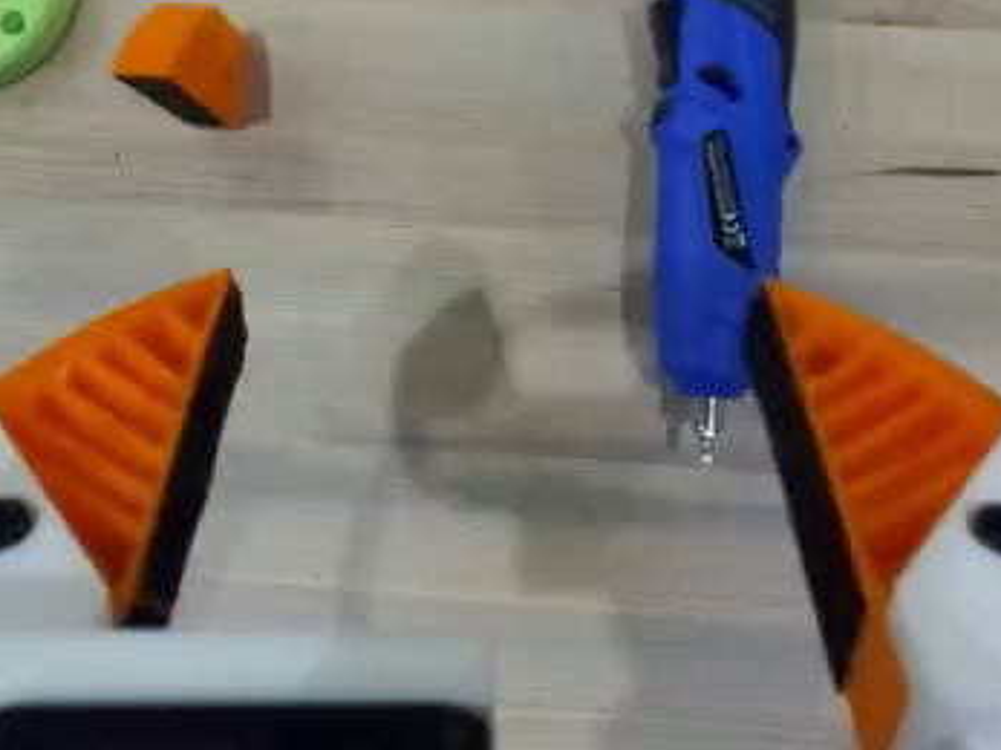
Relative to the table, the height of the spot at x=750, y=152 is 0.041 meters.
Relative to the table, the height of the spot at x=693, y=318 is 0.042 meters.
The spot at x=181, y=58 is 0.069 meters above the table.
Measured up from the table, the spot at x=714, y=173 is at 0.044 meters.
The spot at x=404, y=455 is 0.000 meters above the table.
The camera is 0.421 meters above the table.
